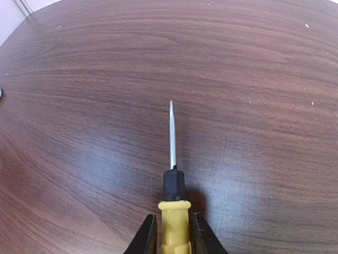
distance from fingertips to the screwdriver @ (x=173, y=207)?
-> 0.6 in
